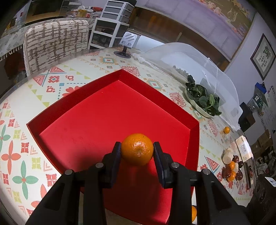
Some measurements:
Which is the far one, the orange mandarin at pixel (136, 148) or the red tray at pixel (72, 96)?
The red tray
how far is the red tray at pixel (72, 96) from the orange mandarin at pixel (136, 148) in real life
(in millimeters)
Around 128 mm
The orange mandarin at pixel (136, 148) less wide than 10 mm? Answer yes or no.
No
